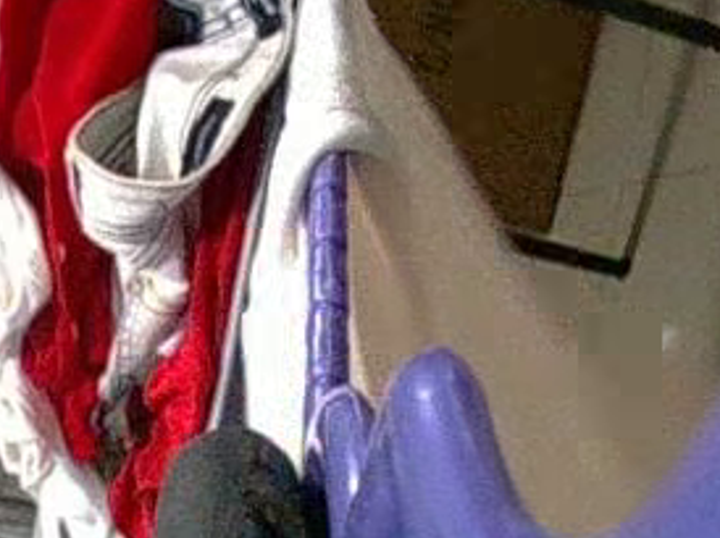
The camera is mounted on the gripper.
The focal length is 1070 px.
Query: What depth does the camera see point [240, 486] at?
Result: Approximately 7.2 cm.
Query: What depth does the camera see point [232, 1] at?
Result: Approximately 50.2 cm.
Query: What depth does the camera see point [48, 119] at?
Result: Approximately 53.4 cm.
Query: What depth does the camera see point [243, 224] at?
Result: Approximately 47.7 cm.
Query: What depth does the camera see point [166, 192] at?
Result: Approximately 45.8 cm.
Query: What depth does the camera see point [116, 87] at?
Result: Approximately 53.0 cm.
